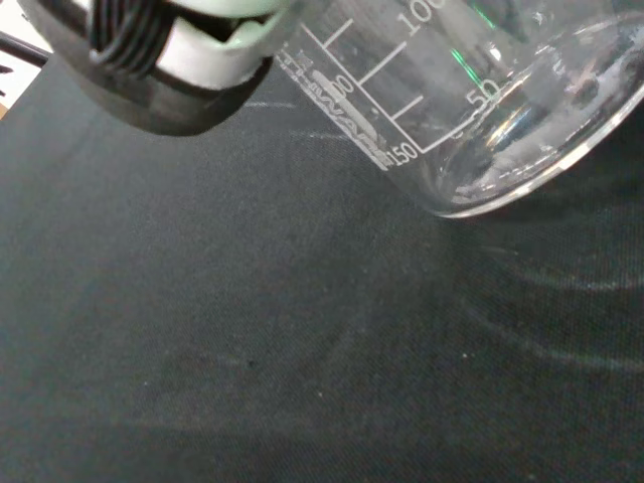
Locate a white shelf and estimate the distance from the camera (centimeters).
I can't spot any white shelf.
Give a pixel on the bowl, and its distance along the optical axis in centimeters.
I can't tell, because I don't see any bowl.
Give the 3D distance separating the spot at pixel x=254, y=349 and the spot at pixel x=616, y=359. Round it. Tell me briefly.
Best guess: 9 cm.
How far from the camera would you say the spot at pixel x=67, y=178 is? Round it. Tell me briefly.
Maybe 36 cm.
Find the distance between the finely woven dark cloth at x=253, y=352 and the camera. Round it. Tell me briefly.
Its depth is about 17 cm.
